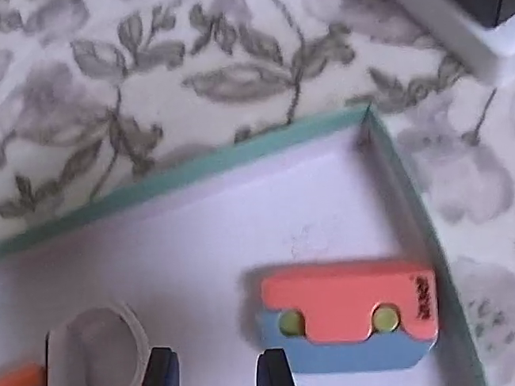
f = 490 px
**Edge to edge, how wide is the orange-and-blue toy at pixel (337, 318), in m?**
0.044m

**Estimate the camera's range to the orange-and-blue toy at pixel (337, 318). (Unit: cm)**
18.4cm

